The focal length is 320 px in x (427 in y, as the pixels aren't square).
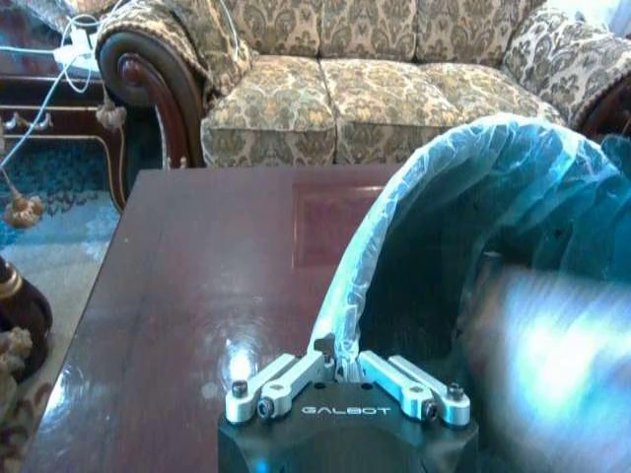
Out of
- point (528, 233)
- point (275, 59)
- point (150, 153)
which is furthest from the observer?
point (275, 59)

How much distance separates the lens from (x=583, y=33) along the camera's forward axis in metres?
1.486

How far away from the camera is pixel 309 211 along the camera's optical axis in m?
0.778

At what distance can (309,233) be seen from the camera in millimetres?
727

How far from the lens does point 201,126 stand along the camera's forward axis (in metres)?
1.200

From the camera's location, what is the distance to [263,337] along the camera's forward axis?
54.6 cm

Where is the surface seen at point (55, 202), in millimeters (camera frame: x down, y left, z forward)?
(-123, 1225, 1474)

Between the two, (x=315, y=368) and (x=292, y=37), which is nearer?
(x=315, y=368)

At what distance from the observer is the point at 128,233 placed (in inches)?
27.15

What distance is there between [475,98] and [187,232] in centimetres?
133.8

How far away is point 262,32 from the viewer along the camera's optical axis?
157.2 centimetres

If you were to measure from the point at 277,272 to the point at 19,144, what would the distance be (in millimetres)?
1202

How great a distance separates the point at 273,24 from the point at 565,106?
54.56 inches

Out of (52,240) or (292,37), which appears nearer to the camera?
(52,240)

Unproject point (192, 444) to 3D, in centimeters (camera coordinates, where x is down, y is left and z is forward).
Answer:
(21.1, 17.3, 43.2)

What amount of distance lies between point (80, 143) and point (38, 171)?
10.43 inches

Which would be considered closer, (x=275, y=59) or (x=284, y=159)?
(x=284, y=159)

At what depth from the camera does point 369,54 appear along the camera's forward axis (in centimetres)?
168.9

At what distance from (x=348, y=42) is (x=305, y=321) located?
1.406 meters

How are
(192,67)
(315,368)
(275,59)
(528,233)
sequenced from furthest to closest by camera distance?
(275,59) > (192,67) > (528,233) > (315,368)

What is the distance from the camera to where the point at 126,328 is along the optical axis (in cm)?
54.0

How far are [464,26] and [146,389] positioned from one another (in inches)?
74.56

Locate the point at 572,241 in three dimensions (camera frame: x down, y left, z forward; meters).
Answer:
(0.002, -0.189, 0.237)
